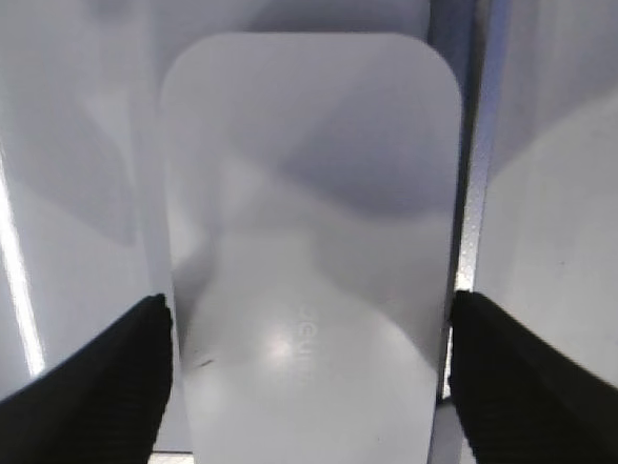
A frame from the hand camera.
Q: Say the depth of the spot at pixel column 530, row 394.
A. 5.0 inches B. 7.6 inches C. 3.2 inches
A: C
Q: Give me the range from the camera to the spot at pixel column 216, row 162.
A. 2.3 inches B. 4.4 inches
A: B
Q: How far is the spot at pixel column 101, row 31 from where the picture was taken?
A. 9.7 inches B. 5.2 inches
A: B
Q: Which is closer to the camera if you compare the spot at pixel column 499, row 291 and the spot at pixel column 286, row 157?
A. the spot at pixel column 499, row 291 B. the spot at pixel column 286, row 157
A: B
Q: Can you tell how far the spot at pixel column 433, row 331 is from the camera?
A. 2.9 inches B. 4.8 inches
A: B
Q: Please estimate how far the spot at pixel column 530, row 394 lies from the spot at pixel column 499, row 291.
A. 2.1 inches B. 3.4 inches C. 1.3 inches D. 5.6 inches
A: B
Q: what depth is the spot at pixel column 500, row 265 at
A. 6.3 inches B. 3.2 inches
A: A
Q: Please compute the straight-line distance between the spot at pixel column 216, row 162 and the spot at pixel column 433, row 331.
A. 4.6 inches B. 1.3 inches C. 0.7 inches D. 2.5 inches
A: D
